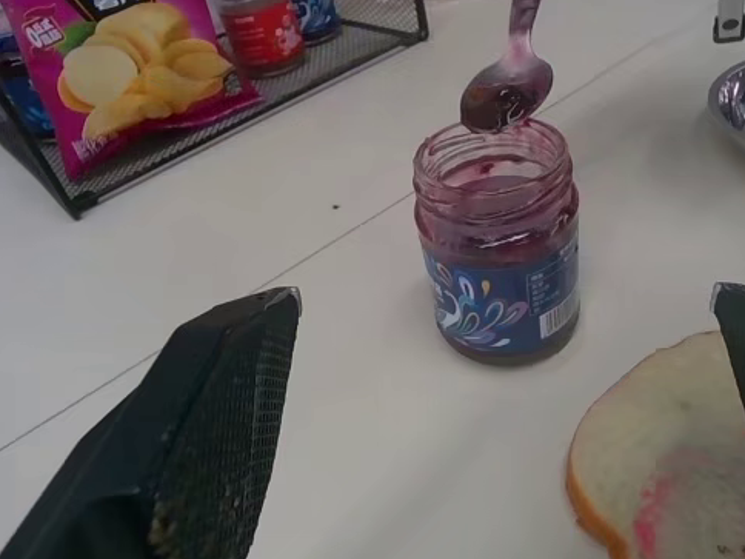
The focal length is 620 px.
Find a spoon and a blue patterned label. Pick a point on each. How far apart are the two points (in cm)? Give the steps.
Spoon: at (511, 88), depth ≈ 21.0 cm
Blue patterned label: at (505, 310), depth ≈ 21.7 cm
Offset across the image ≈ 7.6 cm
Depth offset = 21.7 - 21.0 = 0.7 cm
Distance = sqrt(offset across the image^2 + depth offset^2) = sqrt(7.6^2 + 0.7^2) = 7.6 cm
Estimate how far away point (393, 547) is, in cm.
19.3
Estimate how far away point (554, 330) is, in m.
0.230
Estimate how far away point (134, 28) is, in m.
0.372
